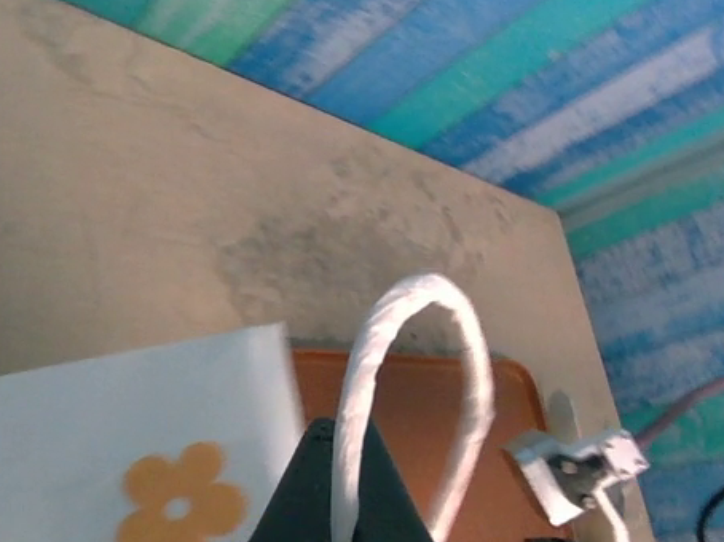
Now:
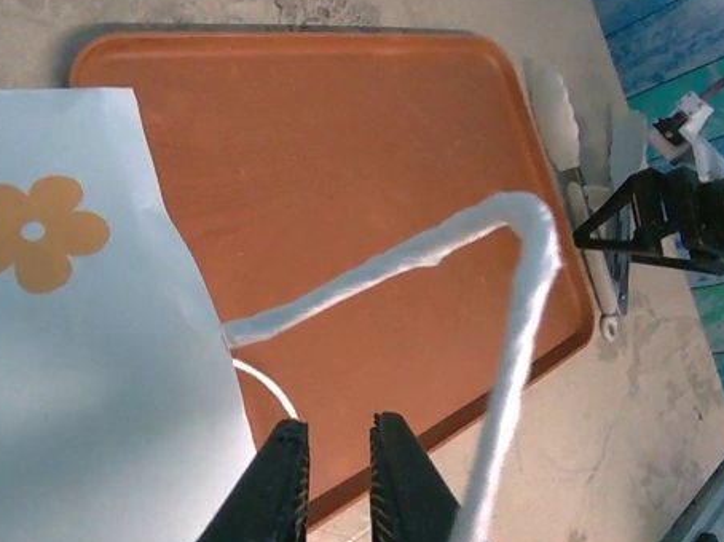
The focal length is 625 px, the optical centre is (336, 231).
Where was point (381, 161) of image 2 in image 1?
[441, 455]
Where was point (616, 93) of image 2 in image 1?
[610, 408]
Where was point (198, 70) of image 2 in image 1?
[334, 375]
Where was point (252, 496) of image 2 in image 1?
on the gripper
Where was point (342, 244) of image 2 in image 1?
hidden
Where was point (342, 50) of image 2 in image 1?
[421, 365]
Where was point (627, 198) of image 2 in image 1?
moved
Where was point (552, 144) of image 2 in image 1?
hidden
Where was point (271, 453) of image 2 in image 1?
on the gripper
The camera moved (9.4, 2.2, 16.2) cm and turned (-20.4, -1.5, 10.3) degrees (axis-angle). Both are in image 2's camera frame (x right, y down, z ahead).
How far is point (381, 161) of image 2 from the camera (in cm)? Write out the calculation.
In image 1: (441, 455)
Lens distortion: small
Without the rotation = (441, 455) rotated by (20.4, 1.5, -10.3) degrees = (469, 203)
Parallax in x = 469 − 381 = 88 px
Pixels from centre = 469 − 336 = 133 px
Depth = (focal length × move right − pixels from centre × move ahead) / parallax = (625 × 9.4 − 133 × 16.2) / 88 = (5875 − 2154.6) / 88 = 3720.4 / 88 = 42.3 cm
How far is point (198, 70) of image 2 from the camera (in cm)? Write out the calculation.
In image 1: (334, 375)
Lens distortion: small
Without the rotation = (334, 375) rotated by (20.4, 1.5, -10.3) degrees = (356, 147)
Parallax in x = 356 − 198 = 158 px
Pixels from centre = 356 − 336 = 20 px
Depth = (focal length × move right − pixels from centre × move ahead) / parallax = (625 × 9.4 − 20 × 16.2) / 158 = (5875 − 324) / 158 = 5551 / 158 = 35.1 cm
